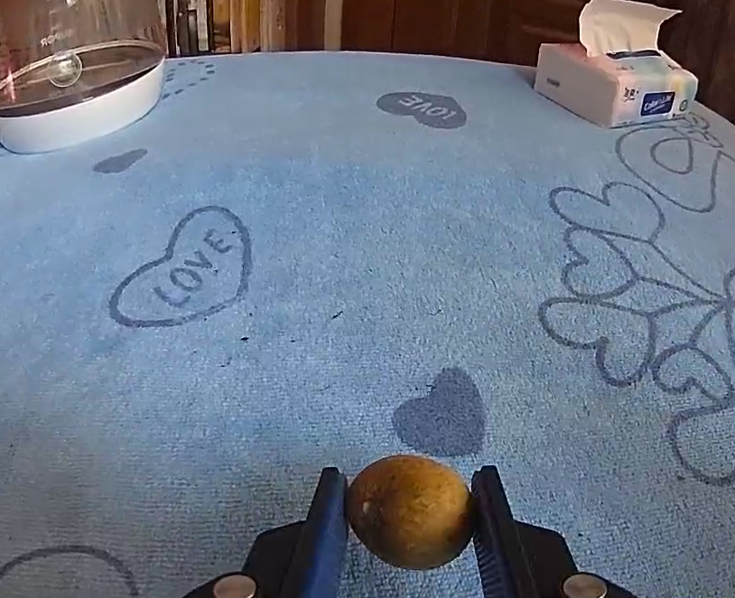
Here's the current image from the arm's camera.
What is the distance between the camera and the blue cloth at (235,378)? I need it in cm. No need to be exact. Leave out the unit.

18

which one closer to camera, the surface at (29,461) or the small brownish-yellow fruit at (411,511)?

small brownish-yellow fruit at (411,511)

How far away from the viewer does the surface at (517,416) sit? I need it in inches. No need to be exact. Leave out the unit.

7

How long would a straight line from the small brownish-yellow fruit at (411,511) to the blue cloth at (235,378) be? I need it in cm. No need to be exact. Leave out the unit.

10

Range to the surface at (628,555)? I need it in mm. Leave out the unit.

134

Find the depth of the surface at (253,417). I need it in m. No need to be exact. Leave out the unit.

0.17

